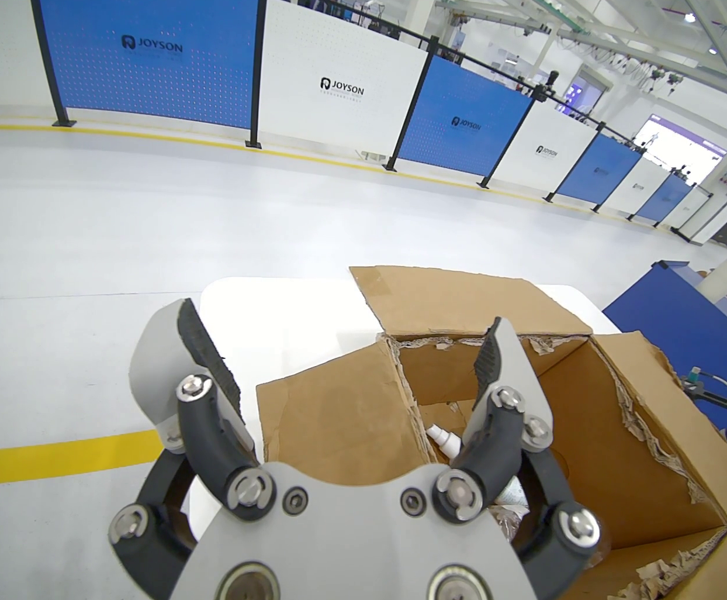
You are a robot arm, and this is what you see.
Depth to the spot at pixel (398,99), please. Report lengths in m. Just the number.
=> 2.71
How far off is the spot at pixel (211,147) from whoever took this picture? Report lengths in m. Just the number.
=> 2.22
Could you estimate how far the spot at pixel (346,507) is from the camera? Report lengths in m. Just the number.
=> 0.07
